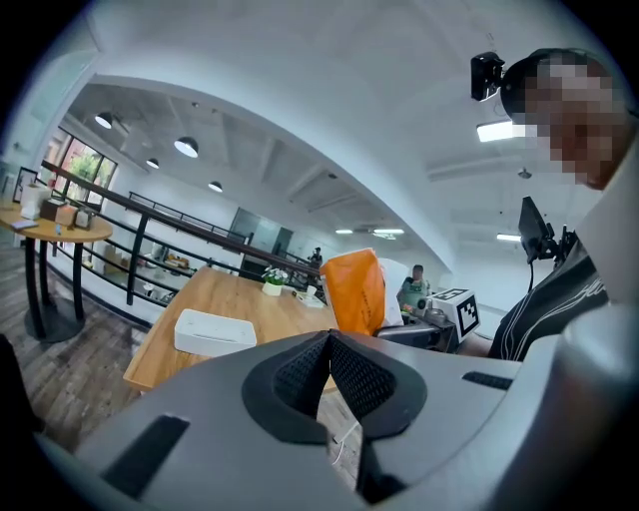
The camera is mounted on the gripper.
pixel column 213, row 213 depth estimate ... 5.49 m.
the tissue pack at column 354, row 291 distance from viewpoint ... 0.17 m.
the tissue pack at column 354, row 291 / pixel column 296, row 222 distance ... 7.23 m.
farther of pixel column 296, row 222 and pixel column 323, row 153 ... Pixel column 296, row 222.
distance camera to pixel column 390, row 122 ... 1.88 m.
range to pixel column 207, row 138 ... 3.34 m.
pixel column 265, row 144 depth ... 3.58 m.
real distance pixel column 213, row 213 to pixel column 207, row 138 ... 3.06 m.
